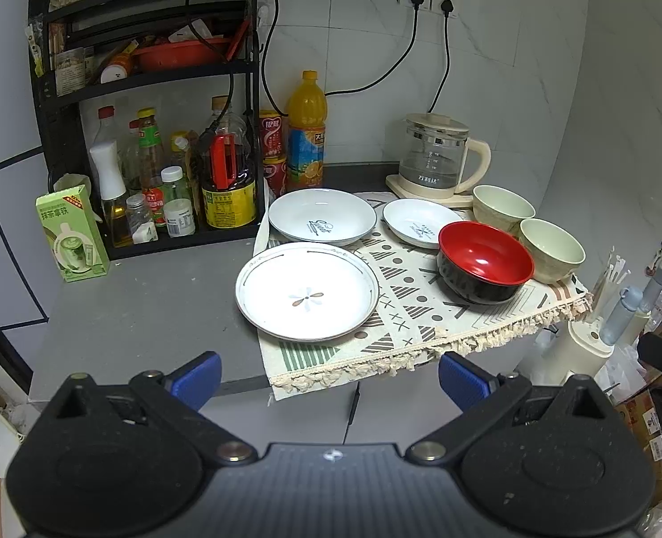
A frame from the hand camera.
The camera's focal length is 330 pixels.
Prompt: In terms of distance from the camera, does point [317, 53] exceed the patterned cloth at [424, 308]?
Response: yes

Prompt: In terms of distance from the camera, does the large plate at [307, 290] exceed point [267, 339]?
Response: yes

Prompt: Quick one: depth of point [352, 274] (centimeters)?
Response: That's 50.0 cm.

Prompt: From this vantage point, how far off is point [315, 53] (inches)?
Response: I'd say 23.8 in.

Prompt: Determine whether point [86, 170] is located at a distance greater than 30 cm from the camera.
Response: yes

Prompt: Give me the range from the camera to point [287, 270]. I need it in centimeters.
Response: I'd estimate 50.5 cm.

